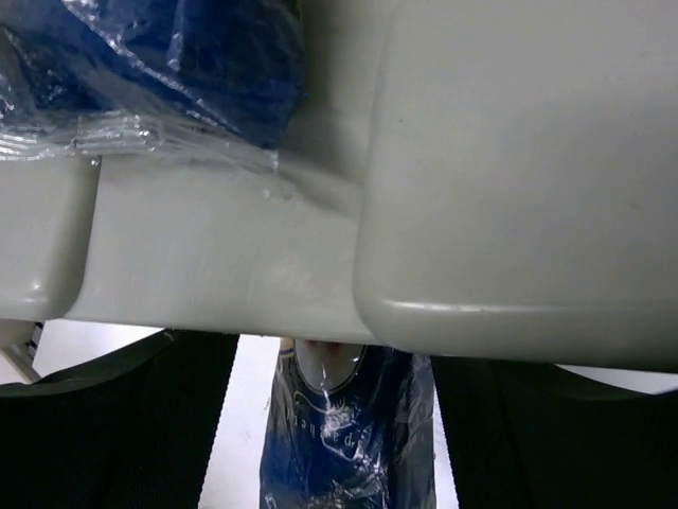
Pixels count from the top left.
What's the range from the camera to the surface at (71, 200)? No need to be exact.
The camera is 0.10 m from the surface at (71, 200).
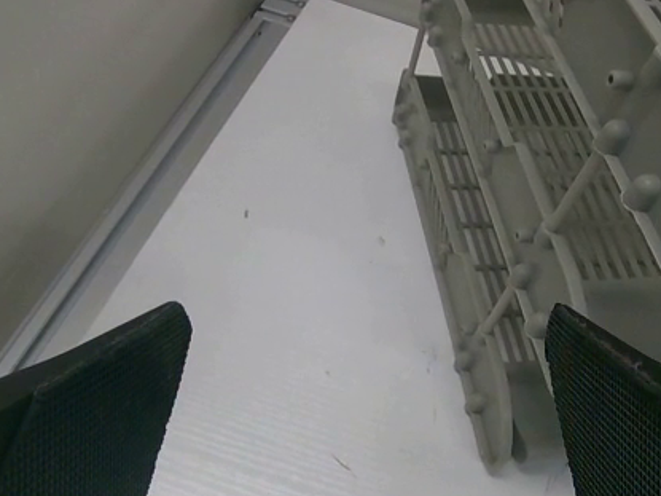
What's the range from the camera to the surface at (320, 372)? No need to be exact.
The camera is 0.40 m from the surface at (320, 372).
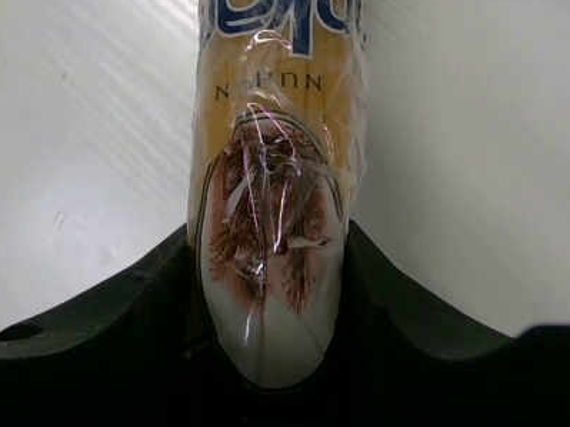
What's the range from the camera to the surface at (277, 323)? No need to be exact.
The camera is 0.11 m from the surface at (277, 323).
